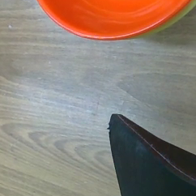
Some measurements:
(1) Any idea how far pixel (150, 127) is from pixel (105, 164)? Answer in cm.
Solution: 5.4 cm.
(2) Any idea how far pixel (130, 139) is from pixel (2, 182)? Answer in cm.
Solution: 26.3 cm.
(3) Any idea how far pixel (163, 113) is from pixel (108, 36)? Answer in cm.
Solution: 10.6 cm.
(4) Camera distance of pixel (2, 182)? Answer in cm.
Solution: 34.3 cm.
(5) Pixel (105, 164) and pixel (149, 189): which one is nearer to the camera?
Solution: Pixel (149, 189).
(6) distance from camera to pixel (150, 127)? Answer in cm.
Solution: 26.9 cm.
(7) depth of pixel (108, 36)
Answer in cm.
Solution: 17.8 cm.
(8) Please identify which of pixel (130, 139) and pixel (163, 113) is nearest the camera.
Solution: Pixel (130, 139).
